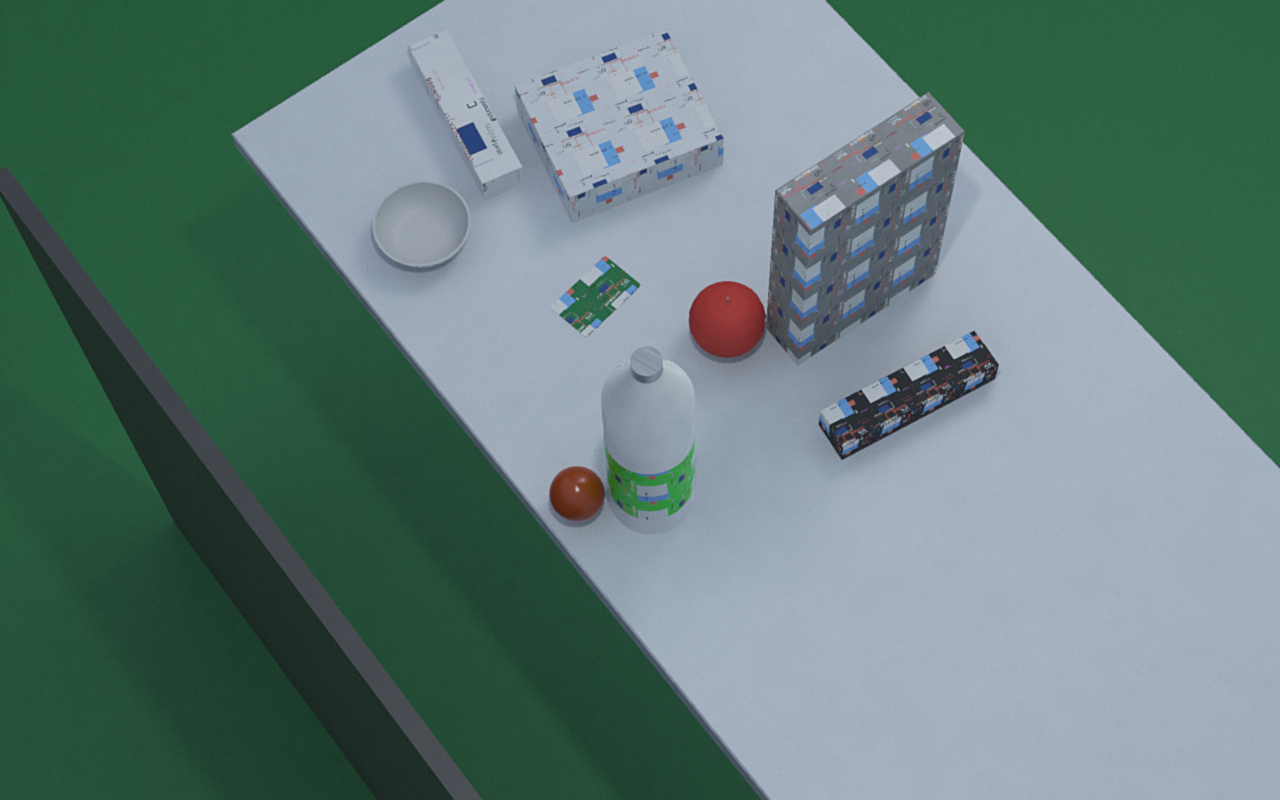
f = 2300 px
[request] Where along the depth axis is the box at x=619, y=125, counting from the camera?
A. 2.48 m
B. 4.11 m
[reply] A. 2.48 m
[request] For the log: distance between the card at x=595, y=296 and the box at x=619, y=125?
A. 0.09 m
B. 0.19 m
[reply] B. 0.19 m
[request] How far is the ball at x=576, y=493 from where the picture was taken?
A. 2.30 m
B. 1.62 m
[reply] A. 2.30 m
